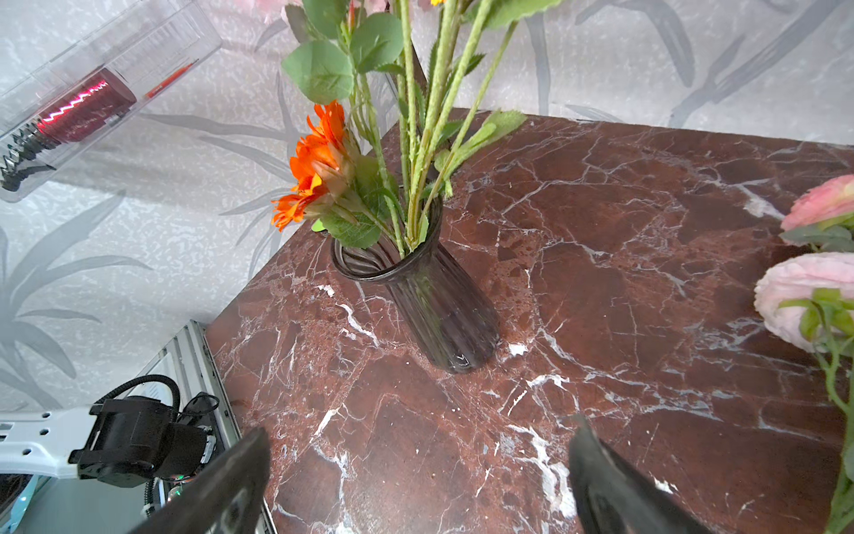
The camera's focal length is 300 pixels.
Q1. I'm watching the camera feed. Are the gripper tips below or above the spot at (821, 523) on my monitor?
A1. In the photo, the gripper tips are above the spot at (821, 523).

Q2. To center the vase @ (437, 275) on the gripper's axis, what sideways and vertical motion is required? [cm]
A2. Go 1.5 cm to the right and 3.1 cm down.

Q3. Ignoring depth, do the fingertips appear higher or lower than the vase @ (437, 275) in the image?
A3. In the image, the fingertips appear lower than the vase @ (437, 275).

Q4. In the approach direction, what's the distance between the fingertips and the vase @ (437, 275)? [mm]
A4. Roughly 164 mm.

